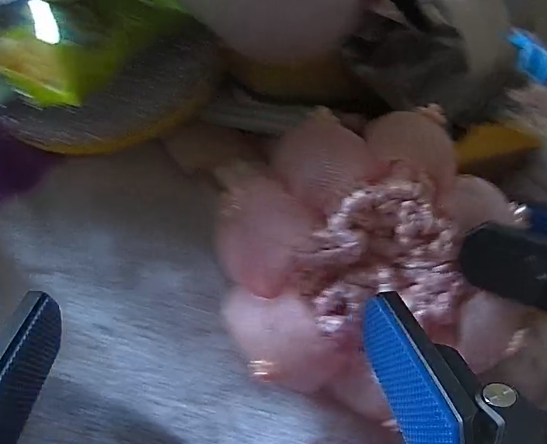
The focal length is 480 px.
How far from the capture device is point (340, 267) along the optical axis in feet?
0.406

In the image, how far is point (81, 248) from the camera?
0.130 m

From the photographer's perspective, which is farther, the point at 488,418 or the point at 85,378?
the point at 85,378

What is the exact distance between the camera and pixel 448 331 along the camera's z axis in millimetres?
124

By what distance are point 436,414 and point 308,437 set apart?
0.144 ft

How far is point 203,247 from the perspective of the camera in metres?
0.145

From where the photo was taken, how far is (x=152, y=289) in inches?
5.12

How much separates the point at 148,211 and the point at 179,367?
52 mm

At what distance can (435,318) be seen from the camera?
0.402 ft

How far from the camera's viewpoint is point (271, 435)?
11.4 cm

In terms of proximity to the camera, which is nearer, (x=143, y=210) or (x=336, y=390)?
(x=336, y=390)

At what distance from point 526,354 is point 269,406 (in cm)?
10.5

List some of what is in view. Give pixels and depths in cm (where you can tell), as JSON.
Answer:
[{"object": "grey fleece cloth", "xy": [60, 260], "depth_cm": 12.5}, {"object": "green snack packet", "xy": [60, 43]}]

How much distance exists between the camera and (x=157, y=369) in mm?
116

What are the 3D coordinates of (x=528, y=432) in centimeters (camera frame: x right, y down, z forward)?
(4.5, 3.7, 6.9)

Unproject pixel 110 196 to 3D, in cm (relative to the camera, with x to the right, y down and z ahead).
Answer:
(-5.1, -0.7, 14.5)

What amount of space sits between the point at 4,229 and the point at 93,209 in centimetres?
2.9

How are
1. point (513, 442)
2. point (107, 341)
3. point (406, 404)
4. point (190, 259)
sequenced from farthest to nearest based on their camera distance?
point (190, 259), point (107, 341), point (406, 404), point (513, 442)
